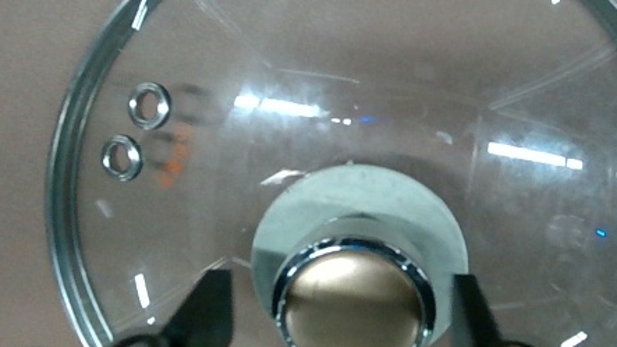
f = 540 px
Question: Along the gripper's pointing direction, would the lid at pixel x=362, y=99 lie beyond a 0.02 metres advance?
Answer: yes

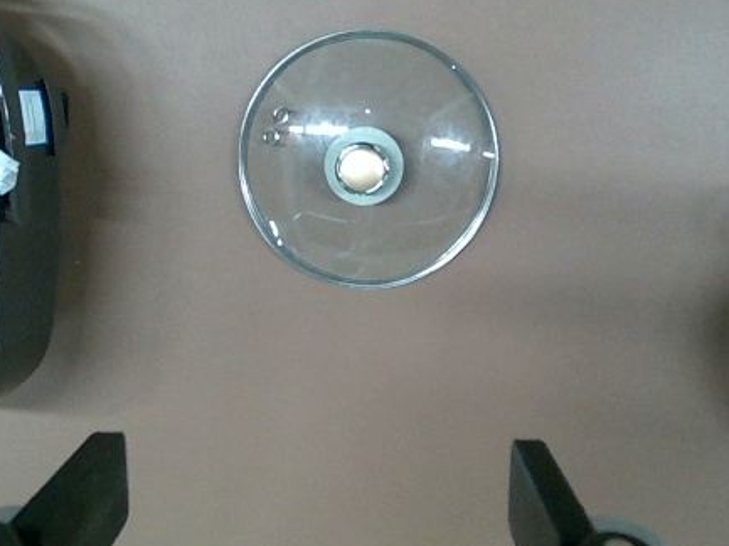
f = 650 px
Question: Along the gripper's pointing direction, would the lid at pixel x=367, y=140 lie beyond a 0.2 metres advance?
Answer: yes

